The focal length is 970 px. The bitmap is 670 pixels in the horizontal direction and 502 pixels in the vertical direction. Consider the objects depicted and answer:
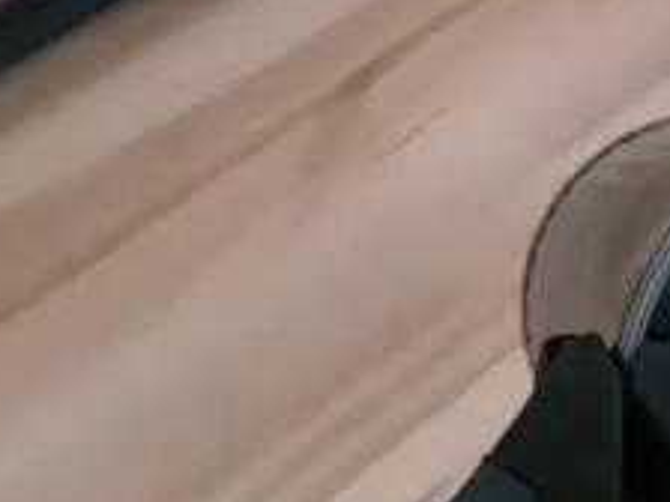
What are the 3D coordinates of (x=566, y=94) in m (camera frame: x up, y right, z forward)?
(0.062, 0.091, 0.370)

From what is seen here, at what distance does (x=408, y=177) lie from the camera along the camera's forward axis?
14.21 inches

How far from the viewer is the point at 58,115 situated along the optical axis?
0.352 metres

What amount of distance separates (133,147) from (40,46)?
0.045 meters

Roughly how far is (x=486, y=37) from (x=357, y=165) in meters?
0.072

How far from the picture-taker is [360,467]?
0.349 m

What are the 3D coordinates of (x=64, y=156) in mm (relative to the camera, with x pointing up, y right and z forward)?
(32, -89, 351)

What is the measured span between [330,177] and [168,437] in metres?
0.105

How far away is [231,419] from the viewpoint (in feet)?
1.138

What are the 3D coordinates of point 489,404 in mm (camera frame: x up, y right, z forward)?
(-57, 57, 355)

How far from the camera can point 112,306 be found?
34.8 cm

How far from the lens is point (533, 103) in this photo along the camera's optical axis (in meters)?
0.368

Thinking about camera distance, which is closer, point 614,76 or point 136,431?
point 136,431

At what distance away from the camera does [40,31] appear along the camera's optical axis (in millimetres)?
344

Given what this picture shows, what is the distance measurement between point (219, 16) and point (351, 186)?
77mm

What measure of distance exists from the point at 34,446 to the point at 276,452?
0.077 m

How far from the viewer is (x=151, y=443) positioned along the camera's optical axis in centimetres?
34.4

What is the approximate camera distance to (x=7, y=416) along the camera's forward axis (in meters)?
0.341

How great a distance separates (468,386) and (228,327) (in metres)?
0.088
